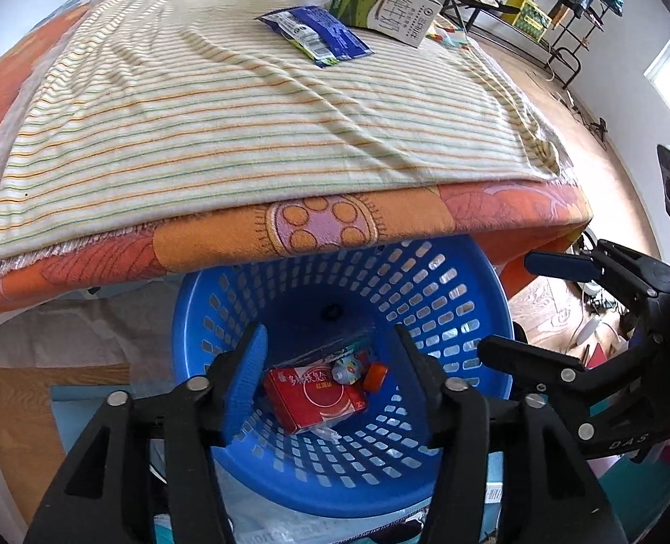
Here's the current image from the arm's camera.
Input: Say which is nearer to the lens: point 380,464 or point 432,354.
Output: Point 380,464.
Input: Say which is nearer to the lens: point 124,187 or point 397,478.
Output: Point 124,187.
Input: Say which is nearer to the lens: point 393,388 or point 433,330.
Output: Point 433,330.
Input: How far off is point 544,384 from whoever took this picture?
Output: 8.9 centimeters.
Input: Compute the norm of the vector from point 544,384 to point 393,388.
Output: 28.3 centimeters.
